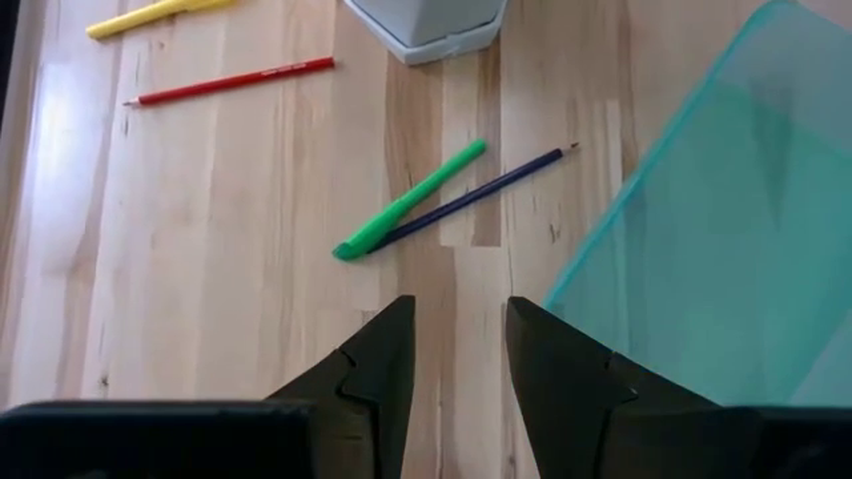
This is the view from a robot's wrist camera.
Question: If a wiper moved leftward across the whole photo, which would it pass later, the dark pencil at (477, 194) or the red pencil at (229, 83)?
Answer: The red pencil.

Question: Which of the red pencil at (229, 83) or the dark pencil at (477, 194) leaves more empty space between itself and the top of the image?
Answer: The dark pencil.

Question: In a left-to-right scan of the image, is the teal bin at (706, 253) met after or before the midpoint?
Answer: After.

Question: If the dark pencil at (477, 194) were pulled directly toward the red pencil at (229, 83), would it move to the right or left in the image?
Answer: Left.

